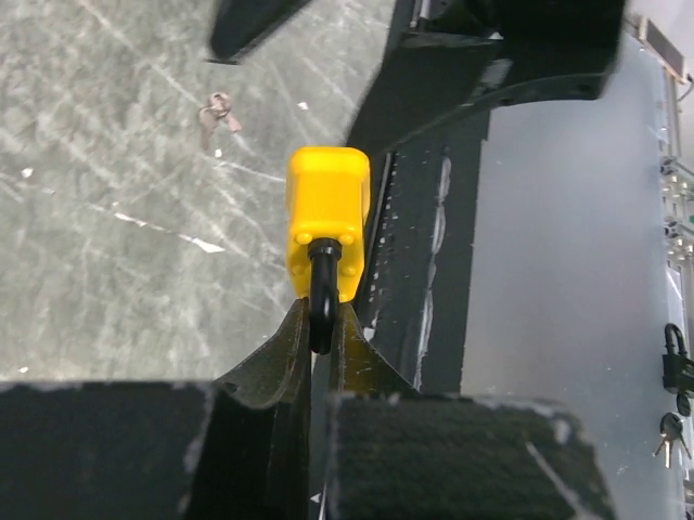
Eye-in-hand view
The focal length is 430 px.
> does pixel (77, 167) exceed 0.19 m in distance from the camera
yes
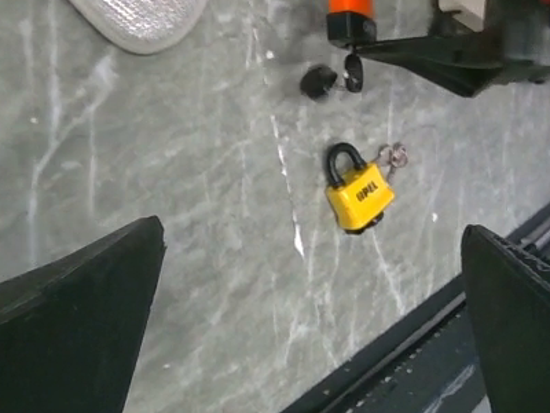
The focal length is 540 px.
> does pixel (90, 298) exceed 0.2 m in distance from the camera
no
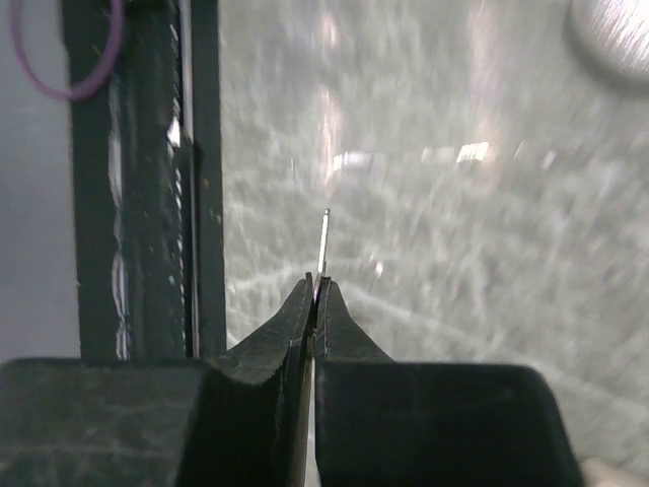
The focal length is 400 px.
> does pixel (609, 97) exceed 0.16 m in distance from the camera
yes
